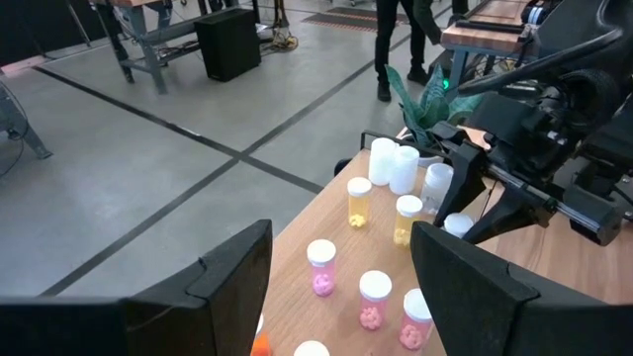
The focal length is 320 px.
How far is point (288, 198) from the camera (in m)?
1.928
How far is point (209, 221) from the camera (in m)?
1.809
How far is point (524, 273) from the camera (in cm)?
6.9
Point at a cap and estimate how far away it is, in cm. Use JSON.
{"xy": [416, 308], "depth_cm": 26.2}
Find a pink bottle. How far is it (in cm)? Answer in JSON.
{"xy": [374, 280], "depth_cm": 27.0}
